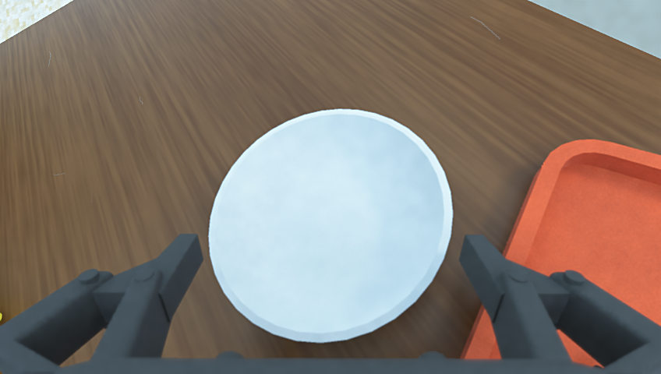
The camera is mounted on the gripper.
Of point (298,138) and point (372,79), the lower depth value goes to point (298,138).
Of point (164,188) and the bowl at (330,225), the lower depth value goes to the bowl at (330,225).
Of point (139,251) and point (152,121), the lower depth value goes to point (139,251).
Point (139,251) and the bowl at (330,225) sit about 111 millimetres from each other.
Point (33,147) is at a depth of 245 millimetres.
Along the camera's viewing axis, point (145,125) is 227 millimetres out.
